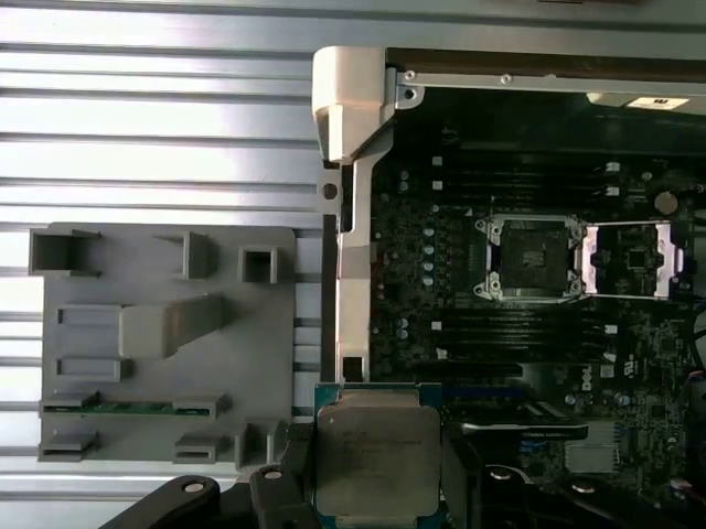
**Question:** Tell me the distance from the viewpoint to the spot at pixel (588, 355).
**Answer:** 0.370 m

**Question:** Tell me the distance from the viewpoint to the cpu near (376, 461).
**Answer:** 0.149 m

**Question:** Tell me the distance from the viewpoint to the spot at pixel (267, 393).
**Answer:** 0.383 m

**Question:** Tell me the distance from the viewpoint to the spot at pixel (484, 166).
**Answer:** 0.372 m

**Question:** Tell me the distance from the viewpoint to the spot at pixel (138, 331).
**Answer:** 0.242 m

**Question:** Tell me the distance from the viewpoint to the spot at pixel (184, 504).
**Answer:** 0.095 m

